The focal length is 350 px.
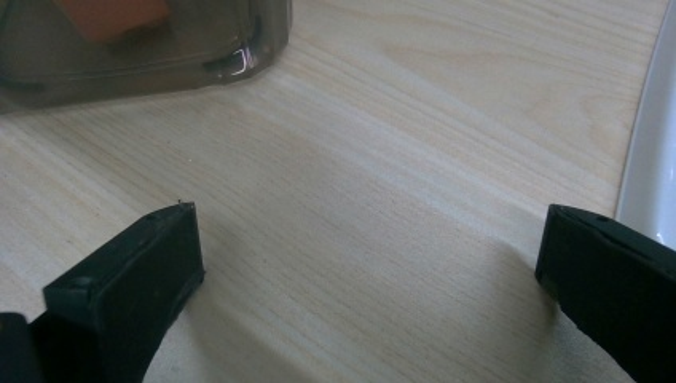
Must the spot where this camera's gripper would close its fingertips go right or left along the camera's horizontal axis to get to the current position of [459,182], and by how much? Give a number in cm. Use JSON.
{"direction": "right", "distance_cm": 3.1}

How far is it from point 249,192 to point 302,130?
0.095 feet

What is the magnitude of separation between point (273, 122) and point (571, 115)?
0.107 metres

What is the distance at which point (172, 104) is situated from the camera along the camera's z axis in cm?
12.6

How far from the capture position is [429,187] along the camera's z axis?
0.363ft

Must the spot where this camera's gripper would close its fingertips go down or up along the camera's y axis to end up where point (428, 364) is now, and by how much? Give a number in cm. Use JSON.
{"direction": "down", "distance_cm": 3.6}

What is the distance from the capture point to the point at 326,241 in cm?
10.3

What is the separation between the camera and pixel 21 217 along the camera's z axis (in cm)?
10.6

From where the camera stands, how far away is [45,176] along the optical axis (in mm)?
113

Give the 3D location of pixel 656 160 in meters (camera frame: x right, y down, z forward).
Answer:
(0.104, -0.010, 0.112)

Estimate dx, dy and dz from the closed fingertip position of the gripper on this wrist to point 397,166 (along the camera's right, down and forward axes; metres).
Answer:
(0.011, -0.017, 0.002)

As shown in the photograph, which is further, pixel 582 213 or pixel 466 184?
pixel 466 184

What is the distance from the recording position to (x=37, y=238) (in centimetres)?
10.3

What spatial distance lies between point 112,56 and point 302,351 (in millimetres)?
130

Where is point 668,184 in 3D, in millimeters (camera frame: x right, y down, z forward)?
(103, -3, 107)

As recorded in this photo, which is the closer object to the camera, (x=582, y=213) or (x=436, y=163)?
(x=582, y=213)

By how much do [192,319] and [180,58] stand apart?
0.319 ft

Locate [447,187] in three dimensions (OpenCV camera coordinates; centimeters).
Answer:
(3.5, -0.2, 11.1)

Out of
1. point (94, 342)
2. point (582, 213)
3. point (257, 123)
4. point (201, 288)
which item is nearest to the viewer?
point (94, 342)

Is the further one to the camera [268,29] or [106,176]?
[268,29]

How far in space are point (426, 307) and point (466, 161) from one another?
50mm

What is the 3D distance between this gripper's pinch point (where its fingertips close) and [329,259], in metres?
0.020

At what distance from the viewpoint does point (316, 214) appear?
0.106m

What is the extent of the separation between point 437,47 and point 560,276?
0.328 feet

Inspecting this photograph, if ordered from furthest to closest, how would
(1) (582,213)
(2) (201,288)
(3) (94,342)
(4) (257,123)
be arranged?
1. (4) (257,123)
2. (2) (201,288)
3. (1) (582,213)
4. (3) (94,342)

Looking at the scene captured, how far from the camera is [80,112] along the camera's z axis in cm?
12.5

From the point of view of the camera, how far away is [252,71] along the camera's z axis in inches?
5.17
